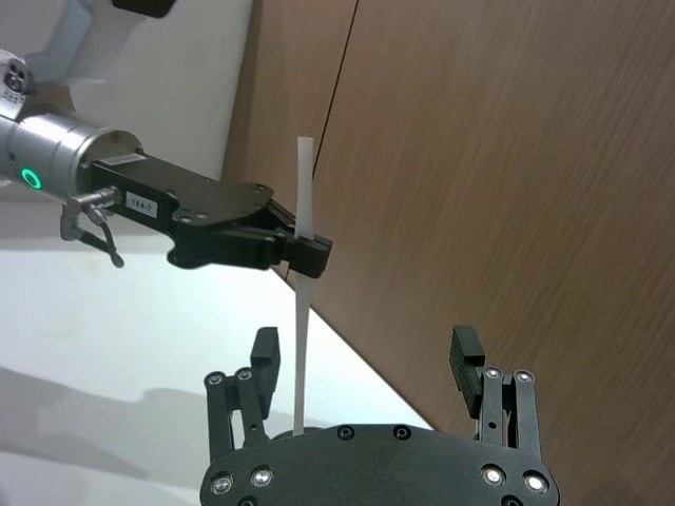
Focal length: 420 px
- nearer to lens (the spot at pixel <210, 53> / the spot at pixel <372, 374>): the spot at pixel <372, 374>
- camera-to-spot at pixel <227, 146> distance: 964 mm
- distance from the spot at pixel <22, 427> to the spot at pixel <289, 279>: 447 mm
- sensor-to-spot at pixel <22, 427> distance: 377 mm
